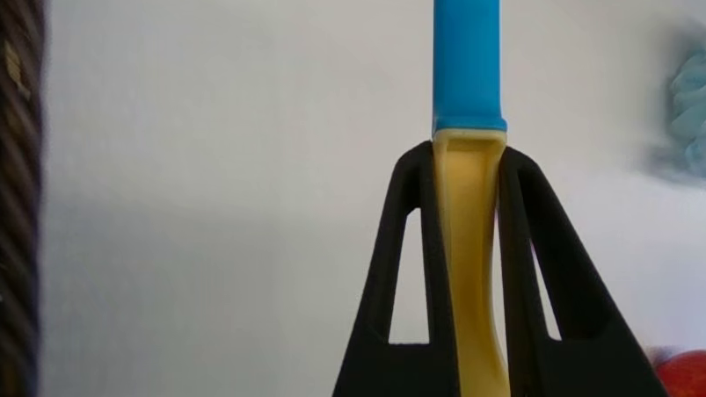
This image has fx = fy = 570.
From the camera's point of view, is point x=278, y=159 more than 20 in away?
no
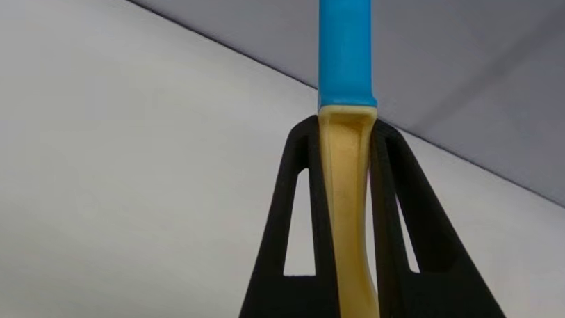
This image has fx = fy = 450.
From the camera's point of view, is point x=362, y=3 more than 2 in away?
yes
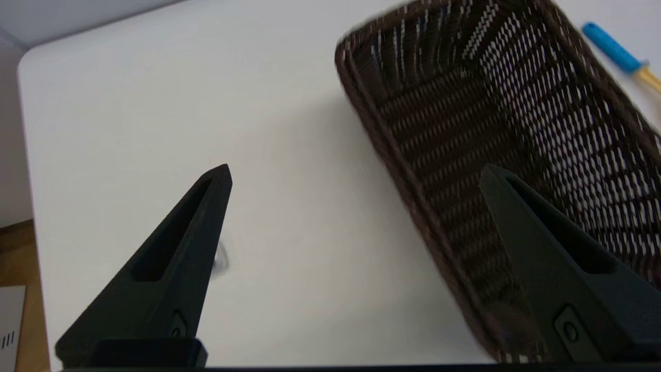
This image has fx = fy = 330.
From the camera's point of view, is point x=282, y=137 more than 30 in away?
no
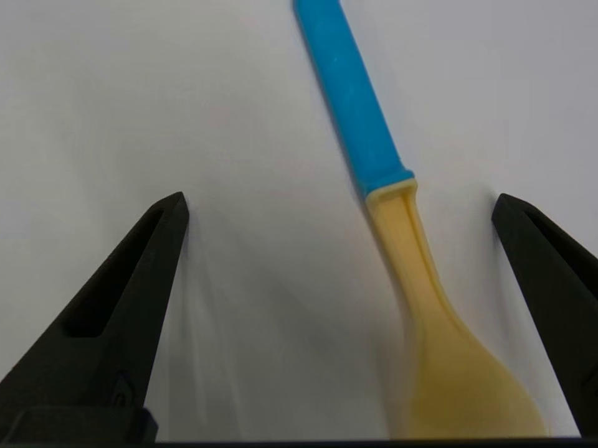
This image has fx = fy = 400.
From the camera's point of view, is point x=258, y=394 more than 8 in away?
no
